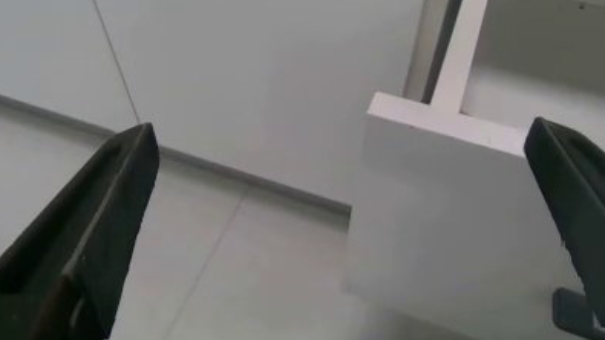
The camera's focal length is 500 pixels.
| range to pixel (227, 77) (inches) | 24.2 |
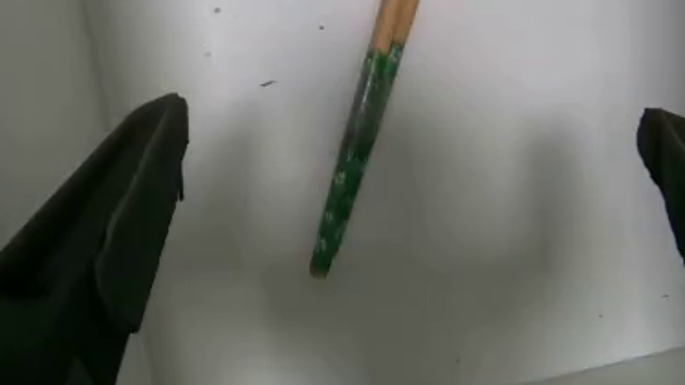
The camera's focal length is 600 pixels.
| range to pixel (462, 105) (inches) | 8.2 |
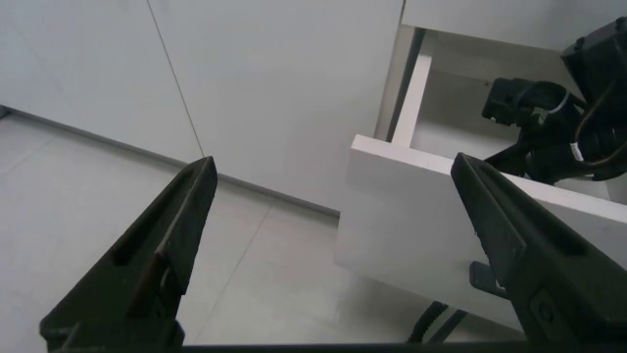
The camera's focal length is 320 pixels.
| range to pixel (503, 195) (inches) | 3.9 |
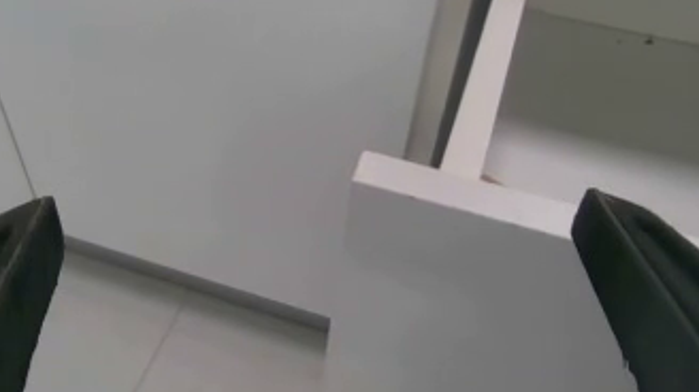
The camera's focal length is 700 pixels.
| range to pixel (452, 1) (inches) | 18.3 |
